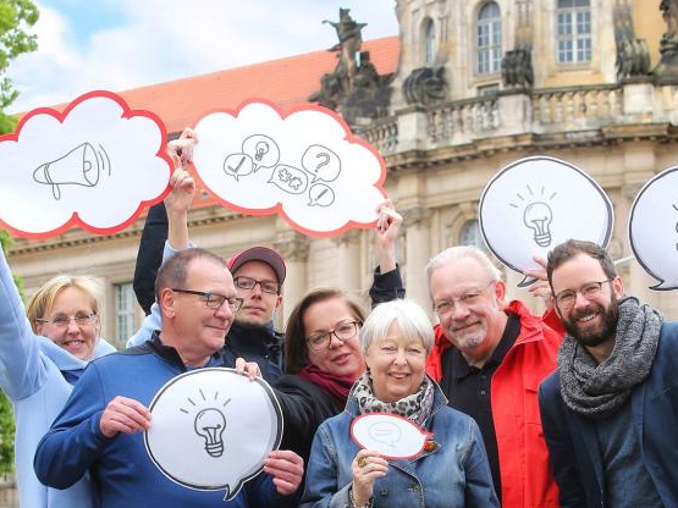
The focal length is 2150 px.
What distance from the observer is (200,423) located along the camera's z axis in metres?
7.54

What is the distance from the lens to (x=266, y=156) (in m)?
9.60

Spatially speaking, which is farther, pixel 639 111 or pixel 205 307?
pixel 639 111

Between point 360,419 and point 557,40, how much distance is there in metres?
32.6

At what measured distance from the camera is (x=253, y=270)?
8.89 meters

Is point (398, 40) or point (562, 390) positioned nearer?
point (562, 390)

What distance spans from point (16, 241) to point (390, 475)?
1609 inches

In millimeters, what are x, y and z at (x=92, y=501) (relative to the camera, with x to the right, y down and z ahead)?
(-904, 906, 7910)

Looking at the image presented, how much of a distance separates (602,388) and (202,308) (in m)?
1.44

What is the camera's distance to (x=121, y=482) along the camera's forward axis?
7637 millimetres

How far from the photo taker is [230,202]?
9.43 meters

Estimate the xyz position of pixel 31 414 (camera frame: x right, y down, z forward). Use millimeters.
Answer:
(-1168, 610, 8201)

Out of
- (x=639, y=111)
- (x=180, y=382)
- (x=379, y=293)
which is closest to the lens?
(x=180, y=382)

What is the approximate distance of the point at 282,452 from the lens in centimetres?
763

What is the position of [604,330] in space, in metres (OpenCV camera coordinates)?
(0.93, 0.27, 7.57)

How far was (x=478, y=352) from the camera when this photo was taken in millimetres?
8326

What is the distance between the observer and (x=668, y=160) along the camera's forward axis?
1507 inches

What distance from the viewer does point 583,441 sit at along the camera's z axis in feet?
25.3

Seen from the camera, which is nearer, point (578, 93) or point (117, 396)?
point (117, 396)

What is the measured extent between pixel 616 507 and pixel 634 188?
30.6m

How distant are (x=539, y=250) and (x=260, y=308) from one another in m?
1.28

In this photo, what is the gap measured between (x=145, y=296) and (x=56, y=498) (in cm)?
132

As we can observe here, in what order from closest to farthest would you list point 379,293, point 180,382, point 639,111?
point 180,382 < point 379,293 < point 639,111
